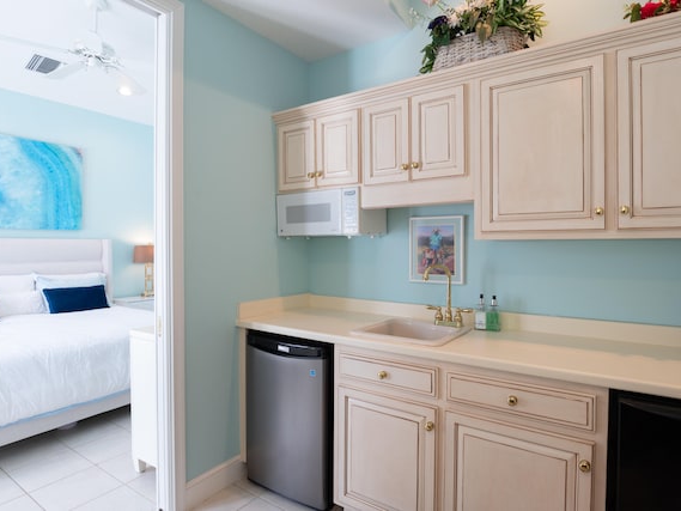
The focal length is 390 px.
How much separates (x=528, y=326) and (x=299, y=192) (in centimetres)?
149

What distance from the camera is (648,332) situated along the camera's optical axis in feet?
5.44

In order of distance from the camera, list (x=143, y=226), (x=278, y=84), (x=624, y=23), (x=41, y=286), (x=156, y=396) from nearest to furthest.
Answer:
(x=624, y=23) < (x=156, y=396) < (x=278, y=84) < (x=41, y=286) < (x=143, y=226)

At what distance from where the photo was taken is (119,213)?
4870 millimetres

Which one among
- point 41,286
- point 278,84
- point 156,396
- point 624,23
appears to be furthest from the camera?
point 41,286

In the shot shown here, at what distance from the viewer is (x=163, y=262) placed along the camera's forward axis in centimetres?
196

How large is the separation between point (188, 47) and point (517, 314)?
215cm

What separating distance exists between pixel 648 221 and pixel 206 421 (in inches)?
87.7

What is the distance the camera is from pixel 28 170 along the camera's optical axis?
4.16 meters

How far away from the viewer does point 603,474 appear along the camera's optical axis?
127cm

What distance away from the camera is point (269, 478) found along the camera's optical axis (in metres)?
2.12

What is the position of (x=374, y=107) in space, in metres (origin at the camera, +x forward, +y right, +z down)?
(2.09, 0.18, -0.79)

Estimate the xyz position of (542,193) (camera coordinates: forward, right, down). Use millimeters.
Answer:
(1608, 843, -259)

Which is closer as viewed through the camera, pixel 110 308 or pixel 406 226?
pixel 406 226

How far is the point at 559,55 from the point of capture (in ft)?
5.12

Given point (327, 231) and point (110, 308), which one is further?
point (110, 308)

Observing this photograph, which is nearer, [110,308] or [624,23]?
[624,23]

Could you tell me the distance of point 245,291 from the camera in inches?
92.3

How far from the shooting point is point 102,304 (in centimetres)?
419

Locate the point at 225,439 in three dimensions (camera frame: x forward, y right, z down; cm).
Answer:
(223, -64, 103)

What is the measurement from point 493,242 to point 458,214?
0.24 m

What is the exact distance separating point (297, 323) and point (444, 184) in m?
1.06

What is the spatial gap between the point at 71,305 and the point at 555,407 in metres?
4.28
